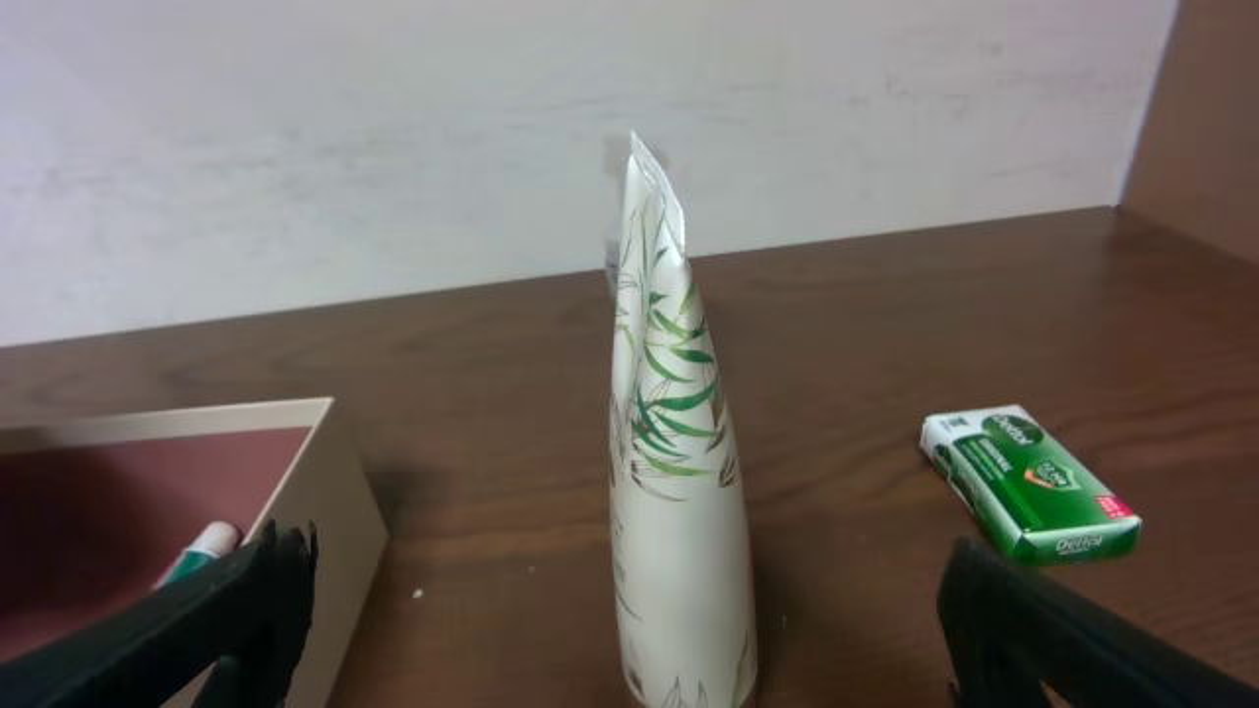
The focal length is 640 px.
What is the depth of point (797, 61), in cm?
52.3
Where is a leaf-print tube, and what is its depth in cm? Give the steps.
Pixel: (679, 520)
Endpoints: (610, 426), (728, 418)
Span in pixels = √((728 − 610)² + (426 − 418)²) = 118 px
True span ≈ 3.3 cm
Depth = focal length × true span ÷ span in pixels = 640 × 3.3 ÷ 118 = 17.9 cm
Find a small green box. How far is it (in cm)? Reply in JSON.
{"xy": [1051, 514], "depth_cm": 27.4}
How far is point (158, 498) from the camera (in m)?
0.310
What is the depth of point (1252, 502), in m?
0.302
